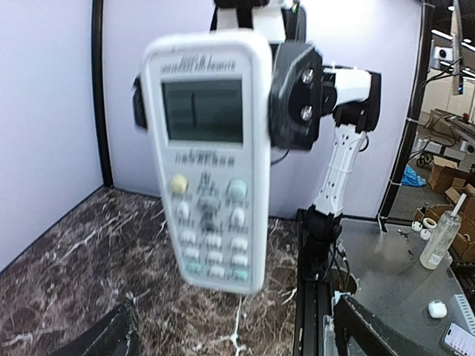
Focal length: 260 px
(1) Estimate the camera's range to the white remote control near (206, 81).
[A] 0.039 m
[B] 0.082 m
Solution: [B]
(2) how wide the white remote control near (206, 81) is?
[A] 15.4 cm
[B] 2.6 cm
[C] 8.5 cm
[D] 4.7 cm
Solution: [D]
